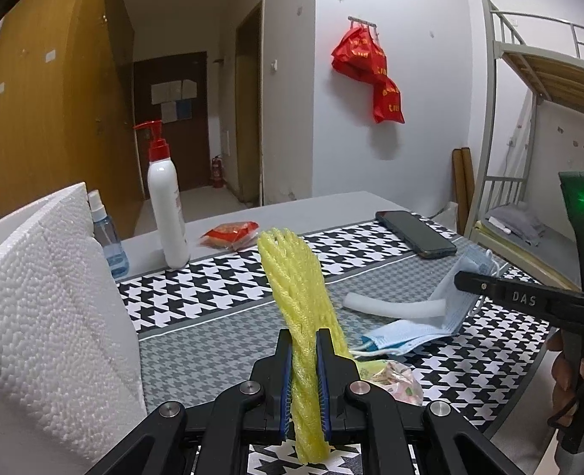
depth from camera for the white foam tube at <391, 307>
[millimeters] Digits only.
Answer:
239
depth from camera for the houndstooth cloth at <225, 283>
[millimeters] Digits only.
Answer:
307
depth from camera for the red packet at <229, 232>
[millimeters] Digits only.
Answer:
384
